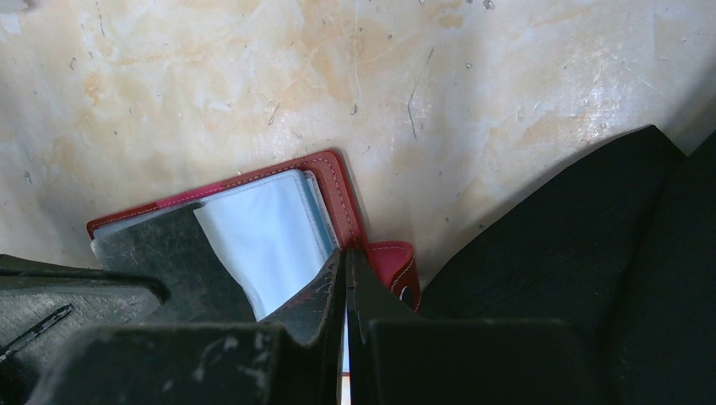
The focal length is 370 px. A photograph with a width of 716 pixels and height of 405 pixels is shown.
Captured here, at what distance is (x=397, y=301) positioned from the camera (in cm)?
9.2

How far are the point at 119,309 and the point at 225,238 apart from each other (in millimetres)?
58

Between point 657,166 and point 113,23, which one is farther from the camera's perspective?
point 113,23

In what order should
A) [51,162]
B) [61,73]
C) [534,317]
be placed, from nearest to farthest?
[534,317] < [61,73] < [51,162]

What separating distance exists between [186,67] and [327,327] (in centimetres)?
13.3

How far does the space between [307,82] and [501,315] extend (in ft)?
0.365

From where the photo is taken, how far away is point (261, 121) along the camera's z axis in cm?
14.9

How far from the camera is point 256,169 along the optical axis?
0.515 feet

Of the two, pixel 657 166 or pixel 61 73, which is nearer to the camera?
pixel 657 166

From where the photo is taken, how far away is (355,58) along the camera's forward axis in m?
0.129

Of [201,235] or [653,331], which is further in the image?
[201,235]

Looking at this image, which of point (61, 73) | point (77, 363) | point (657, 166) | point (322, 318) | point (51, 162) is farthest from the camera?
point (51, 162)

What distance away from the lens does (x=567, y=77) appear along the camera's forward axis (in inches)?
4.33

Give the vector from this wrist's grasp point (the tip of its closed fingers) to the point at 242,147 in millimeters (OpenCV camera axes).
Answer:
(-45, -45, 7)

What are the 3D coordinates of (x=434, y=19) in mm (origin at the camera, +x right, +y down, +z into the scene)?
(25, -60, 117)

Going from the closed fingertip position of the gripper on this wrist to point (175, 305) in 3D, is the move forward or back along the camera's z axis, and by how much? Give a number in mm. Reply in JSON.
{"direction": "forward", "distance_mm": 27}

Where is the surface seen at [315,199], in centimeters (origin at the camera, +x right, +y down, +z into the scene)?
(-1.7, -0.2, 14.5)

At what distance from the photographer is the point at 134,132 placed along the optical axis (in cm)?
17.3

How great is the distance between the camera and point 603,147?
4.27 inches

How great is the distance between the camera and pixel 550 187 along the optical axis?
11.5 cm

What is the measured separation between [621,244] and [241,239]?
14.1 cm

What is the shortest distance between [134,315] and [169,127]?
88 mm

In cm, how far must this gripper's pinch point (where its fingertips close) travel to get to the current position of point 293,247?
2.4

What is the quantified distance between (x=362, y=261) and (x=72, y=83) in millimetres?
170

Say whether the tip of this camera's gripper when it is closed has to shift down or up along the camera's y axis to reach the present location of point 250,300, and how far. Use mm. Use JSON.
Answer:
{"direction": "down", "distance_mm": 24}

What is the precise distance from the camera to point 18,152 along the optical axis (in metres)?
0.206

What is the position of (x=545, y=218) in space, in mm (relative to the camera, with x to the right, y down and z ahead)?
(59, 4, 115)
